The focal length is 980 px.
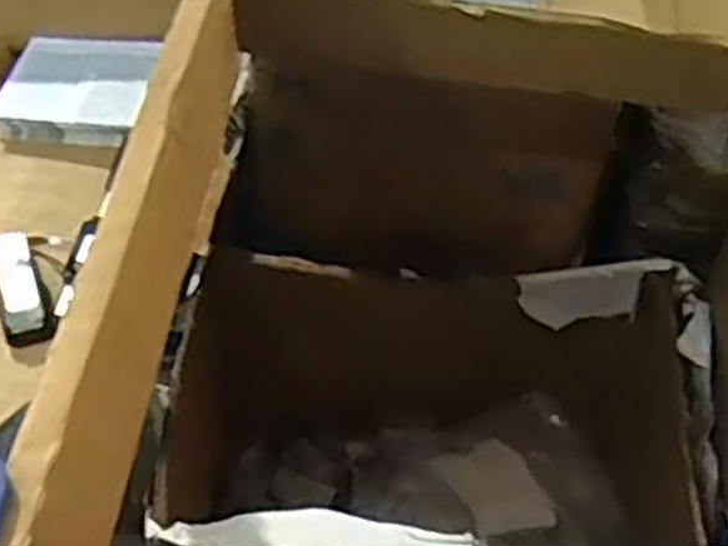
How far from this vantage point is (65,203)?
377 millimetres

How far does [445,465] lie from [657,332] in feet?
0.75

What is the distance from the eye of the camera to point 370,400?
3.330ft

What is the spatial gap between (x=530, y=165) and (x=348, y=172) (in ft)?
0.52

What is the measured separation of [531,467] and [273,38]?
43.5cm

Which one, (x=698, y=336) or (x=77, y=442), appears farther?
(x=698, y=336)

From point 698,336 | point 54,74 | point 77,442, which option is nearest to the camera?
point 77,442

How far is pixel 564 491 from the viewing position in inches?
33.62

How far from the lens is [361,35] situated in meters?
0.65

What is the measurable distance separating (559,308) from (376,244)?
0.592 feet

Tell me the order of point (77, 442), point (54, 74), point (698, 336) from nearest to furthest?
point (77, 442) < point (54, 74) < point (698, 336)

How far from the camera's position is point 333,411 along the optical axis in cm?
103.7

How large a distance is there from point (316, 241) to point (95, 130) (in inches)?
22.05

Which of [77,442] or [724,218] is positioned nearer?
[77,442]

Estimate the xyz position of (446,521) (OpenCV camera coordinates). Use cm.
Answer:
(8.0, 24.1, 94.0)

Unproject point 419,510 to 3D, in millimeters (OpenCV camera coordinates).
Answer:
(55, 235, 960)

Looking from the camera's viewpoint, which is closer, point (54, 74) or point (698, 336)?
point (54, 74)

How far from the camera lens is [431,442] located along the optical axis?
0.94 metres

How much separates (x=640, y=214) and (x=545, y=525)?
293 mm

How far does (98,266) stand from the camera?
11.13 inches

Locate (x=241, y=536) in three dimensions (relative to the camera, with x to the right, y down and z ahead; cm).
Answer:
(-8.7, 18.8, 68.8)

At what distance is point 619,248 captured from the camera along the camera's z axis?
901 millimetres

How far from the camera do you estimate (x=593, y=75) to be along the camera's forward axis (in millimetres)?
651
